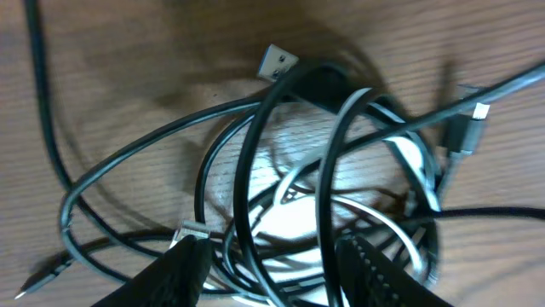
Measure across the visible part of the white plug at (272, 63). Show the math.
True size ≈ 1.0 cm
Endpoints: (263, 59), (286, 70)
Size in the image = √((286 − 263)² + (70 − 59)²) = 25 px
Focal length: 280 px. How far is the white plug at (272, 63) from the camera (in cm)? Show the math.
Distance from the camera = focal length × true size / size in the image = 280 × 1.0 / 25 = 11.2 cm
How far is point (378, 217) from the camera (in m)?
0.15
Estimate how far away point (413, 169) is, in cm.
14.1
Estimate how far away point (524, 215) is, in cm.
16.4
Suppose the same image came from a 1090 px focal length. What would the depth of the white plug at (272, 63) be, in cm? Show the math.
Distance from the camera = focal length × true size / size in the image = 1090 × 1.0 / 25 = 43.6 cm
